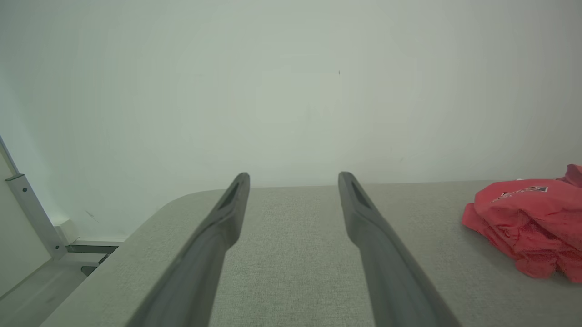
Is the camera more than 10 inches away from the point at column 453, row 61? Yes
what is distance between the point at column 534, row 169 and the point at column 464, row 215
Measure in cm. 56.0 centimeters
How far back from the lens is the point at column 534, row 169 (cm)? 62.4 centimeters
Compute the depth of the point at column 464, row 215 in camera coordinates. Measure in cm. 32.7 centimeters
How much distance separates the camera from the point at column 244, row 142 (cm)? 63.8 centimeters
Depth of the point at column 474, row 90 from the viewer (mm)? 558 millimeters
